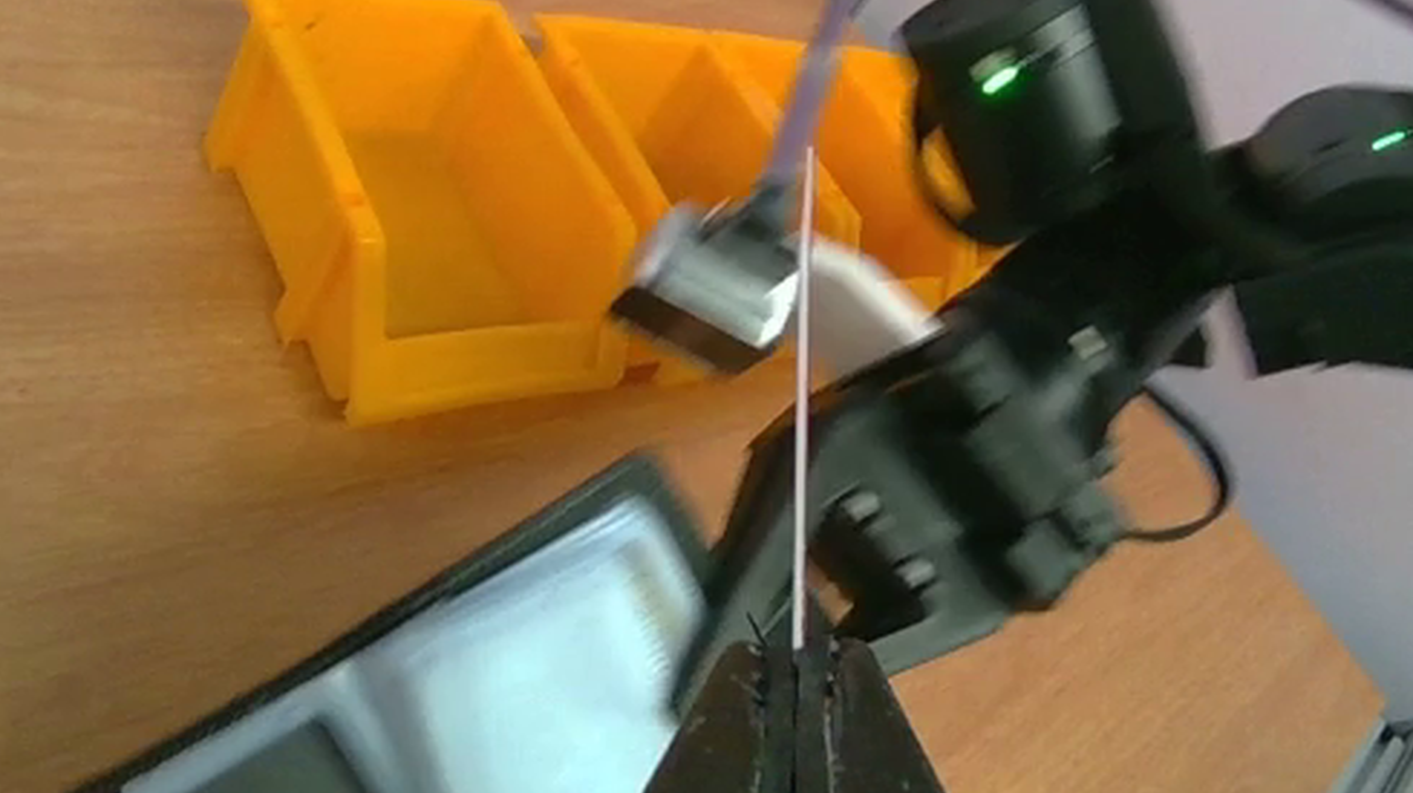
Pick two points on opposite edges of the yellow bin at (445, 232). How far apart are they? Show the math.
Physical size ≈ 13.3 cm
Edges: (250, 202), (586, 152)
Size in the image = √((586 − 250)² + (202 − 152)²) = 340 px
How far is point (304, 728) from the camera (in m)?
0.23
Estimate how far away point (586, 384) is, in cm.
46.0
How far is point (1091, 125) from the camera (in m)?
0.30
